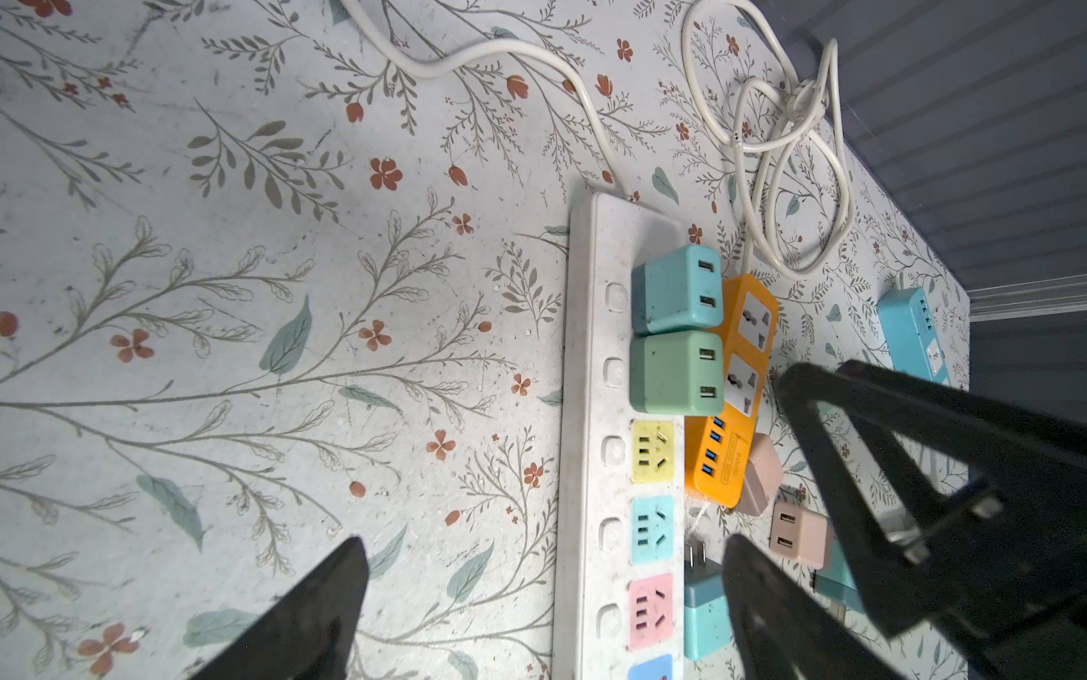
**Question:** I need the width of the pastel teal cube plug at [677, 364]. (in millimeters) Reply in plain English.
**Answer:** A gripper closing on the pastel teal cube plug at [677, 364] needs an opening of about 49 mm.

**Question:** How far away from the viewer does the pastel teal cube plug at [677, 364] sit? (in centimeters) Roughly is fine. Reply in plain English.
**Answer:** Looking through the camera, the pastel teal cube plug at [677, 364] is about 19 cm away.

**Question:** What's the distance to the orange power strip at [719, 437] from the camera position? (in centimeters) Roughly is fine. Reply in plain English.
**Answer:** The distance between the lens and the orange power strip at [719, 437] is 26 cm.

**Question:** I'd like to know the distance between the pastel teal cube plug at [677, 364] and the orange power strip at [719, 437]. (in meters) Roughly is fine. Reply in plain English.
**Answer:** Measured in 3D, the distance from the pastel teal cube plug at [677, 364] to the orange power strip at [719, 437] is 0.10 m.

